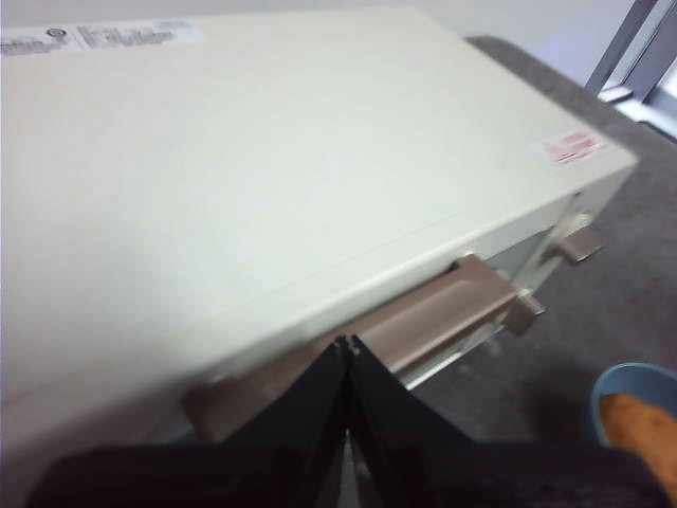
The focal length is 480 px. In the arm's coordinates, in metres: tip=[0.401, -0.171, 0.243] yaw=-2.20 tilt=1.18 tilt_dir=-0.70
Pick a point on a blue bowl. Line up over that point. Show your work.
Blue bowl: at (652, 383)
Spot straight below the gripper: (334, 415)
Error right in the image ≈ 0.280 m
Error up in the image ≈ 0.141 m
Image right, in the arm's axes = (cos(yaw), sin(yaw)) = (cos(-2.20), sin(-2.20)) = (-0.589, -0.808)
Image up, in the arm's axes = (-sin(yaw), cos(yaw)) = (0.808, -0.589)
Move = error right * image right + error up * image up = 0.280 * (-0.589, -0.808) + 0.141 * (0.808, -0.589) = (-0.051, -0.309) m
Goal = tip + move = (0.401, -0.171) + (-0.051, -0.309) = (0.350, -0.480) m
Length of the move = sqrt((-0.051)^2 + (-0.309)^2) = 0.313 m
Lined up already (within 0.02 m)? 0.313 >= 0.02, so no
